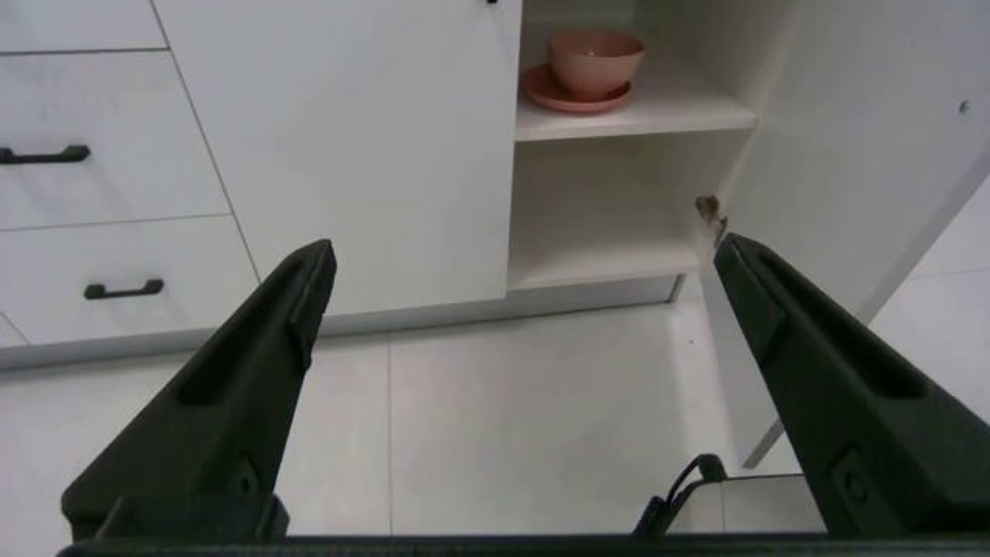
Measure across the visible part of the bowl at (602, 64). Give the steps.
Real size ≈ 12.5 cm
Opposite edges: (549, 64), (638, 64)
Size in the image = 638 - 549 = 89 px
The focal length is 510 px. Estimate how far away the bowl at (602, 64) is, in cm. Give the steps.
Depth = focal length * real size / size in the image = 510 * 12.5 / 89 = 71.6 cm
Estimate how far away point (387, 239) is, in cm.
74.5
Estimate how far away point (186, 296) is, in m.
0.749
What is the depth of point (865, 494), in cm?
8.0
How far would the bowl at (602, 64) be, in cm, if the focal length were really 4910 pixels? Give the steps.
Depth = focal length * real size / size in the image = 4910 * 12.5 / 89 = 689.6 cm
